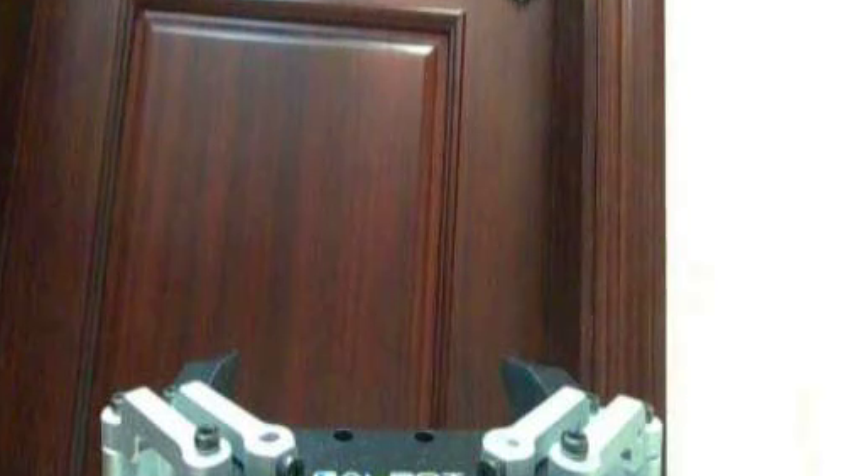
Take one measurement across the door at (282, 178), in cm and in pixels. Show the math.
Actual span ≈ 67.5 cm
Edge pixels: (13, 173), (549, 184)
Span in the image = √((549 - 13)² + (184 - 173)²) = 536 px
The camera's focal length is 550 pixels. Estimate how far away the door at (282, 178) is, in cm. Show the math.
Depth = focal length · actual span / span in the image = 550 · 67.5 / 536 = 69.3 cm
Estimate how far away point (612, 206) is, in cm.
55.9
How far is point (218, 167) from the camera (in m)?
0.702
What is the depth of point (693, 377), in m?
0.546
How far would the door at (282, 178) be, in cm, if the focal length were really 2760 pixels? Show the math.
Depth = focal length · actual span / span in the image = 2760 · 67.5 / 536 = 347.6 cm
